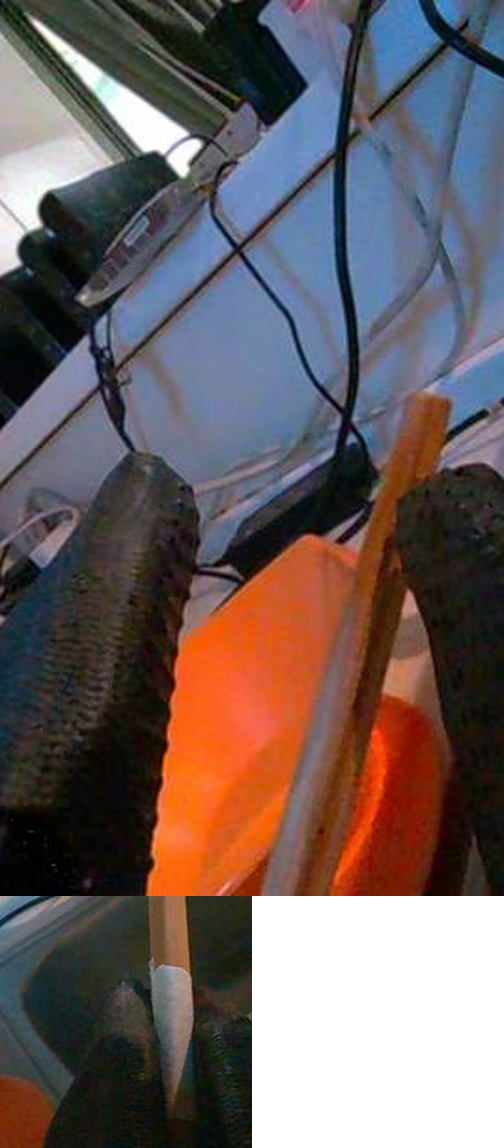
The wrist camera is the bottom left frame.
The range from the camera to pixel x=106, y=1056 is 7 cm.
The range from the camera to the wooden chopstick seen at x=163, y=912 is 9 cm.
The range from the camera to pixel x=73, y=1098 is 7 cm.
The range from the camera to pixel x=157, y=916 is 9 cm.
